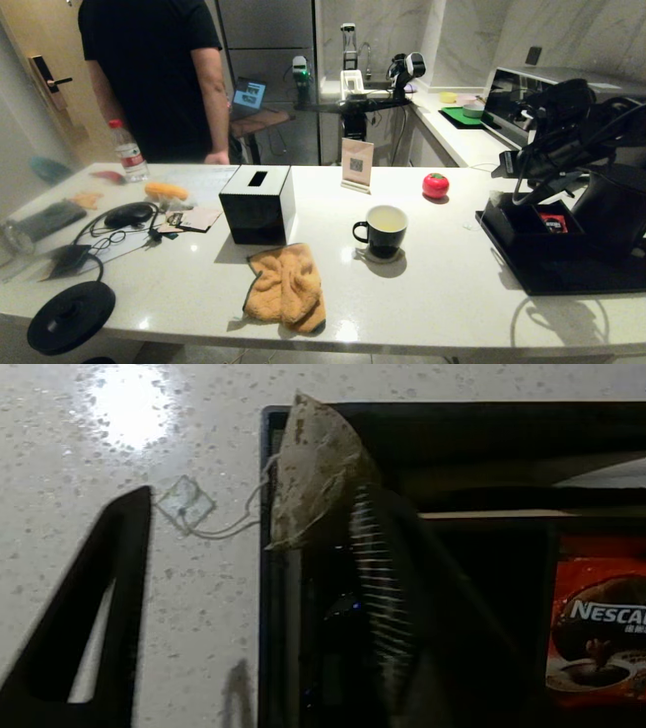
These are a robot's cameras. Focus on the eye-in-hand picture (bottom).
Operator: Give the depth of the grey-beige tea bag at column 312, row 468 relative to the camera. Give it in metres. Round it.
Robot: 0.19 metres
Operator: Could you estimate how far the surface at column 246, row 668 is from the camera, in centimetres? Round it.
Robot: 29 centimetres
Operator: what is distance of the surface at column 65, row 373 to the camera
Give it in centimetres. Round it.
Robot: 28 centimetres
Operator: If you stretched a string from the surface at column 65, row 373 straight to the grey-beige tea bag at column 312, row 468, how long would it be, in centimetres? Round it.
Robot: 16 centimetres
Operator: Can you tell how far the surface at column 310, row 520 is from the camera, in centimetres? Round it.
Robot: 19 centimetres
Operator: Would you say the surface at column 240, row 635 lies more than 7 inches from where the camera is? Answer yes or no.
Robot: yes
